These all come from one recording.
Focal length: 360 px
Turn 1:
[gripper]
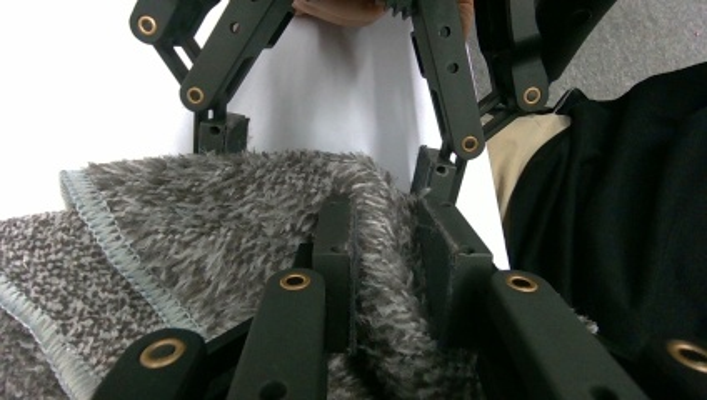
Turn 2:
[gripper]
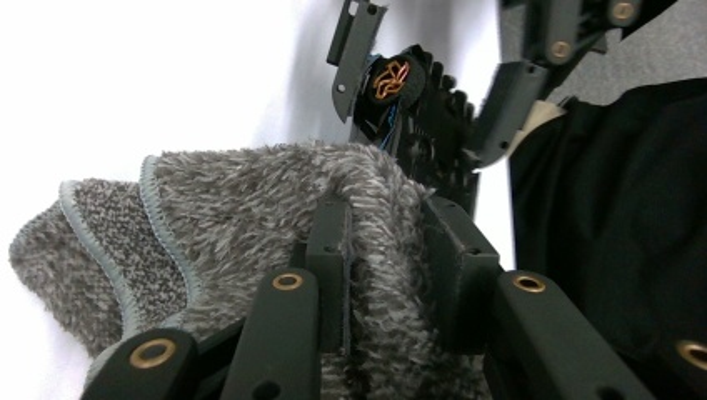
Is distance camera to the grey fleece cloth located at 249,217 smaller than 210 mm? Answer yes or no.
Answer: Yes.
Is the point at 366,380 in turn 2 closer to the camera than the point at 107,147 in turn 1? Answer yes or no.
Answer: Yes.
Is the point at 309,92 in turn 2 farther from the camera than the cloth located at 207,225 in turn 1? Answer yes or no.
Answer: Yes.
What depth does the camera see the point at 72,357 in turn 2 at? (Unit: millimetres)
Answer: 135
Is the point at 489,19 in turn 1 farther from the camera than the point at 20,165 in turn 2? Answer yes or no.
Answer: No.
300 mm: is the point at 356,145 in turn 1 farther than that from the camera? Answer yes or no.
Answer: No.
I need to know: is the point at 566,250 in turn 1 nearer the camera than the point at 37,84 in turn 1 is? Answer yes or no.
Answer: No.
